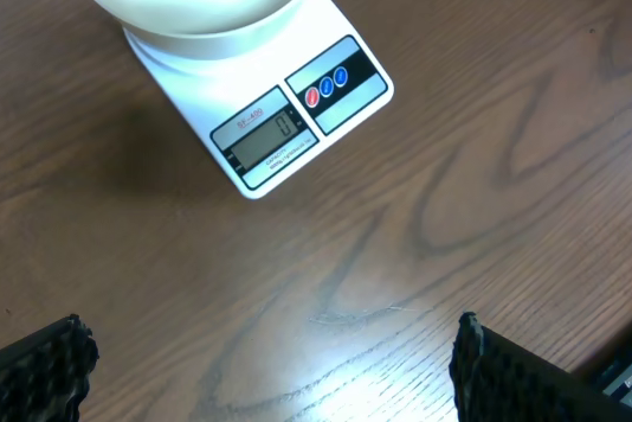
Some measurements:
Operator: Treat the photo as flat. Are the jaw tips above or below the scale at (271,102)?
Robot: below
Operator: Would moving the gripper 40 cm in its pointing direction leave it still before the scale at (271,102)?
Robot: no
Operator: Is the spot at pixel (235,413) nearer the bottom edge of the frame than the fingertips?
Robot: yes
